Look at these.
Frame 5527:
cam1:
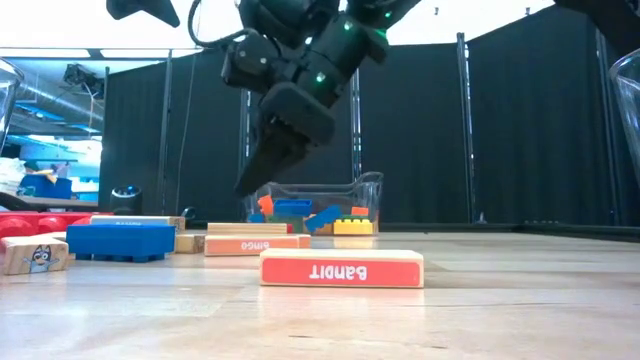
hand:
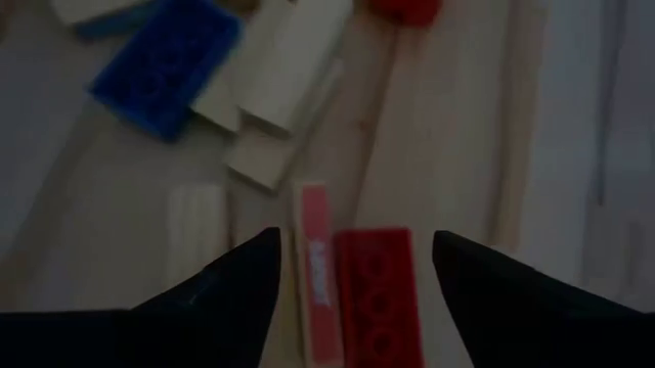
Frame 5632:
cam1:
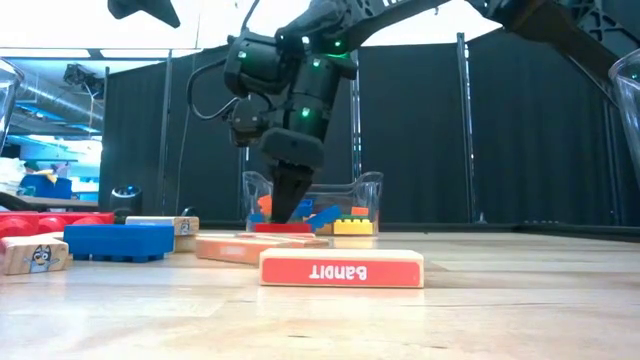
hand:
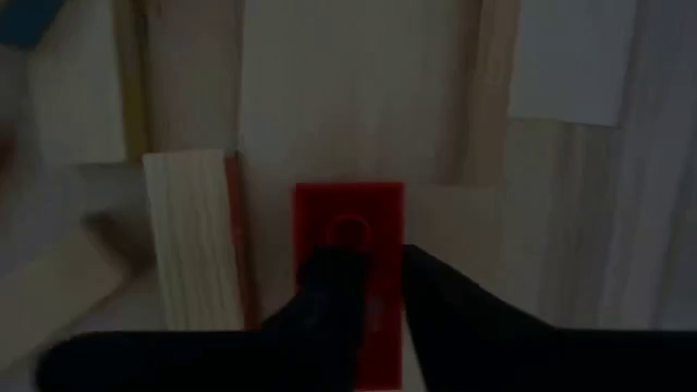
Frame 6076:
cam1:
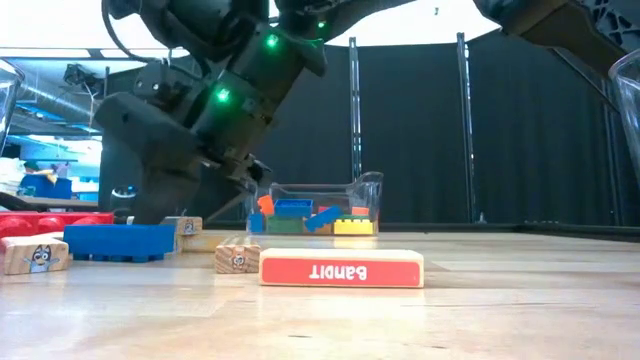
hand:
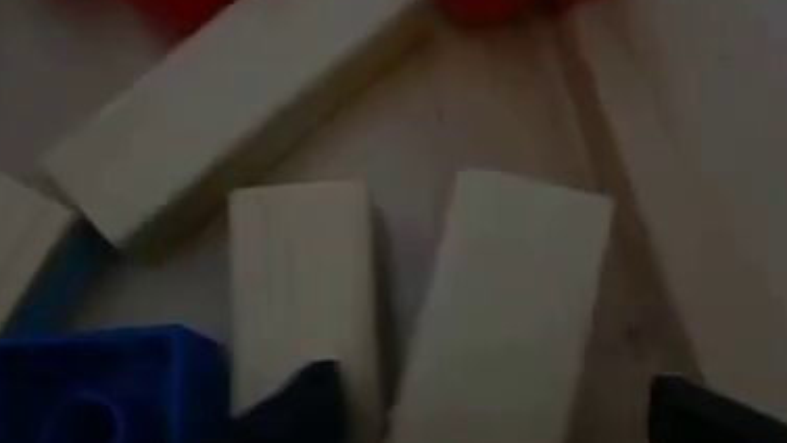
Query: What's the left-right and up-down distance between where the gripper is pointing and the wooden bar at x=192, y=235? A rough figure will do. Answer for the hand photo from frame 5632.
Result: Left: 6cm; up: 1cm
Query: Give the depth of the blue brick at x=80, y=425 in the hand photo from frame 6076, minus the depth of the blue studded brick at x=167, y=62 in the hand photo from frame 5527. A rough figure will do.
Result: -4cm
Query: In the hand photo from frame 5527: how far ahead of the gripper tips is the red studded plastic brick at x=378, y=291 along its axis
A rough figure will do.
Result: 1cm
